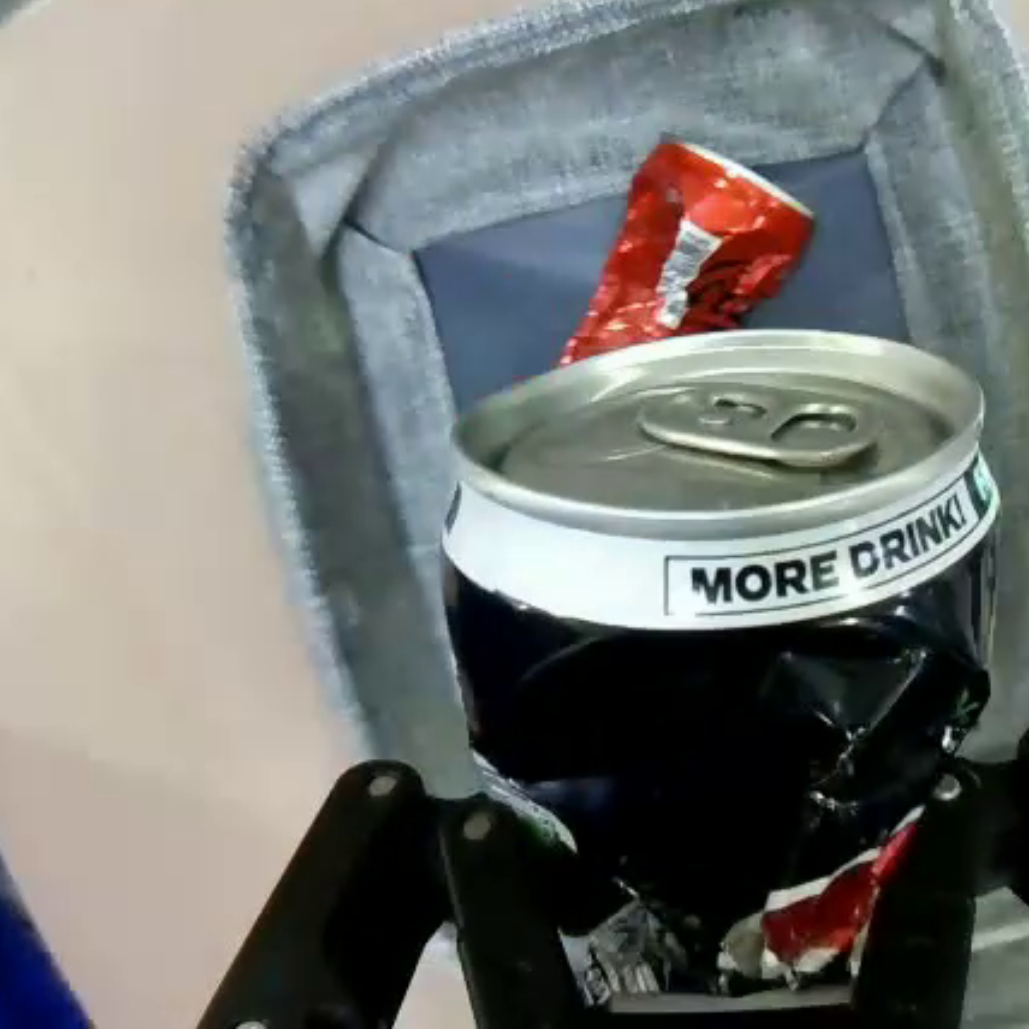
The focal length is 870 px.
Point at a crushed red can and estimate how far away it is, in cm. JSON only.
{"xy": [715, 236], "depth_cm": 24.5}
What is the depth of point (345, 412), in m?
0.28
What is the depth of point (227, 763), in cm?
35.8
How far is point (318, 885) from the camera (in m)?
0.10
